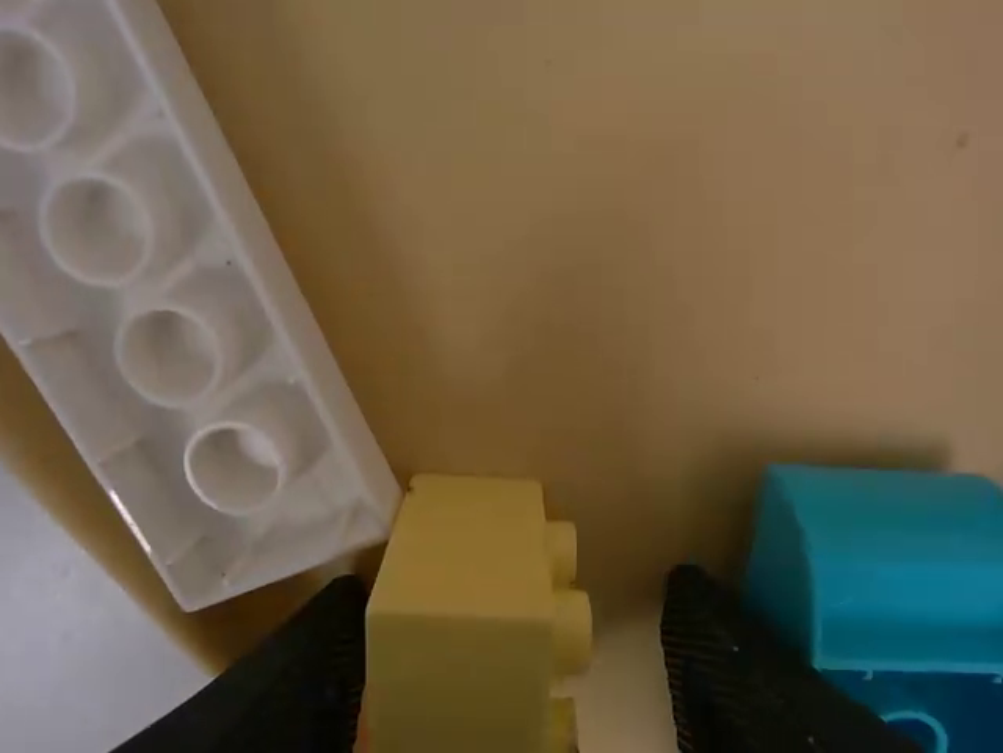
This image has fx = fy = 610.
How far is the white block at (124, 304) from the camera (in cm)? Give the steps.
Actual size ≈ 3.3 cm
Edges: (19, 357), (268, 232)
Size in pixels = √((268 - 19)² + (357 - 232)²) = 279 px
Depth = focal length · actual size / size in pixels = 610 · 3.3 / 279 = 7.2 cm
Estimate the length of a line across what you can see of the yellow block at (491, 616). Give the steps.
Actual size ≈ 2.5 cm
Edges: (367, 612), (590, 620)
Size in pixels = √((590 - 367)² + (620 - 612)²) = 223 px
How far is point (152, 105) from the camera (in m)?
0.069
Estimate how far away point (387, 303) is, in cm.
8.5
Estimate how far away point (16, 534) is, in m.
0.096
